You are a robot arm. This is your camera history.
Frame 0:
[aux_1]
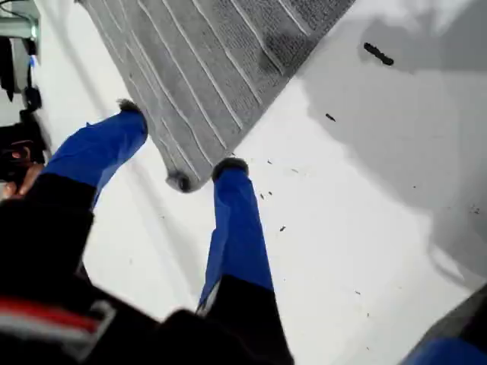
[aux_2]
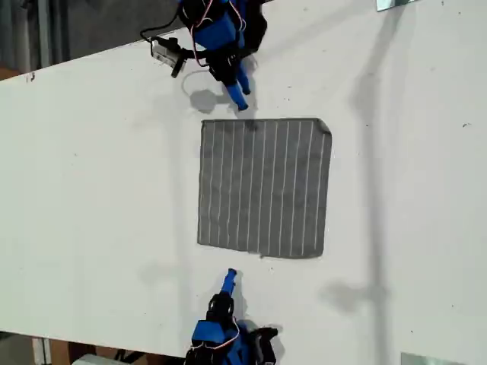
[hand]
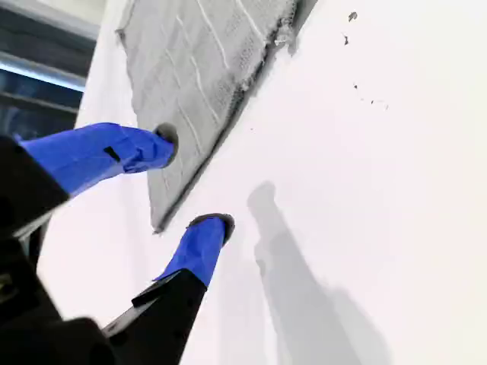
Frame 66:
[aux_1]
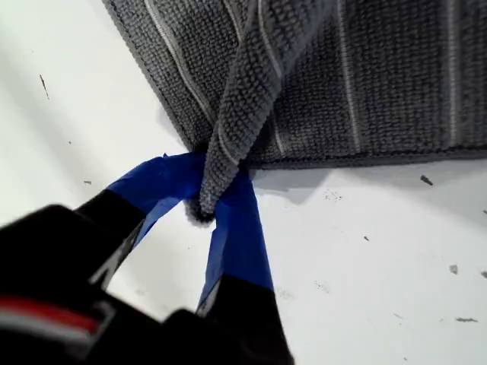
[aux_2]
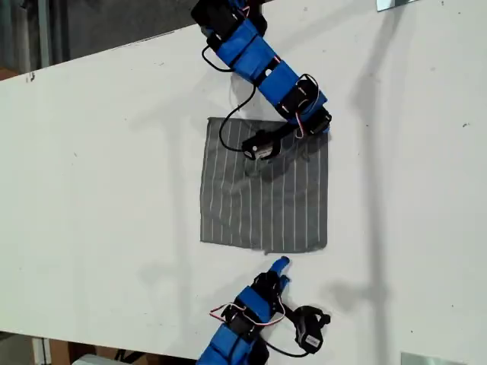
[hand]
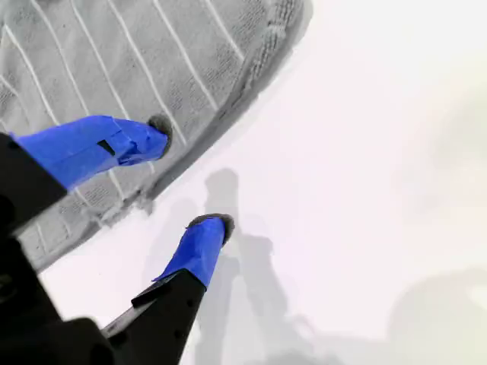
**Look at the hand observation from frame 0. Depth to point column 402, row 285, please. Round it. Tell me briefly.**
Close to 10 cm.

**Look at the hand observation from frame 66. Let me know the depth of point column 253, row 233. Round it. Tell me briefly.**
The depth is 17 cm.

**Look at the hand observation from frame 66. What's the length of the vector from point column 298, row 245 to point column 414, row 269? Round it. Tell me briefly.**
Just about 5 cm.

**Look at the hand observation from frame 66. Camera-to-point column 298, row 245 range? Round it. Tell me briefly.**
The camera is 16 cm from point column 298, row 245.

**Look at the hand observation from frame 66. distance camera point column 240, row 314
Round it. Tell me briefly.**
Roughly 18 cm from the viewpoint.

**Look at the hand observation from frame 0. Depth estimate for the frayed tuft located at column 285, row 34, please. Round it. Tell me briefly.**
The frayed tuft located at column 285, row 34 sits about 16 cm away.

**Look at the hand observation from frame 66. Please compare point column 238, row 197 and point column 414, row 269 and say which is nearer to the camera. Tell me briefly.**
Point column 414, row 269 is the nearer one.

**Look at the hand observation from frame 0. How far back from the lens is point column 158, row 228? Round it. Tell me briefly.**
Around 24 cm.

